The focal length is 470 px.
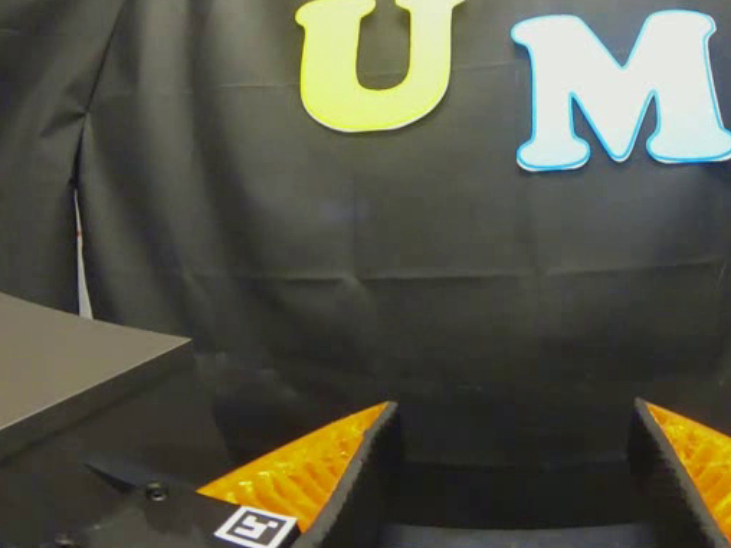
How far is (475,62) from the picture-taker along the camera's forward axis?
0.664m

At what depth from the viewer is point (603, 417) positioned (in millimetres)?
659

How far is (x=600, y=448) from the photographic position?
66.8cm

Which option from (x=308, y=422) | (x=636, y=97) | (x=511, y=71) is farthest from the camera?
(x=308, y=422)

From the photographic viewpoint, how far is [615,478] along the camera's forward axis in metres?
0.656

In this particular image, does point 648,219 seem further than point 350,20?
No

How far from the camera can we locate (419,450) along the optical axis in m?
0.780

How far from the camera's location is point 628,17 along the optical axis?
55.7 centimetres

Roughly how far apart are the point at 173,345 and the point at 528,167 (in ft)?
1.846

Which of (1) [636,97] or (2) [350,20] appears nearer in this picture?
(1) [636,97]

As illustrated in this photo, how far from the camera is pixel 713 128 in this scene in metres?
0.527

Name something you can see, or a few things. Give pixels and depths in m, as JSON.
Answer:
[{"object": "black cloth wall", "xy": [515, 266], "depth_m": 0.673}]

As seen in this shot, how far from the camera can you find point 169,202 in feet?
2.733

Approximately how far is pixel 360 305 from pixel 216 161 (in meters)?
0.390

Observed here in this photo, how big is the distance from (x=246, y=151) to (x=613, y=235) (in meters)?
0.631

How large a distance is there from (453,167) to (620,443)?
1.931 ft

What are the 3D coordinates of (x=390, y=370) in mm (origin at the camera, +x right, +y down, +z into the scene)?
(35, 182, 773)

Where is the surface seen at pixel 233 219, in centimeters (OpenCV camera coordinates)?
(-23.9, -10.2, 81.6)
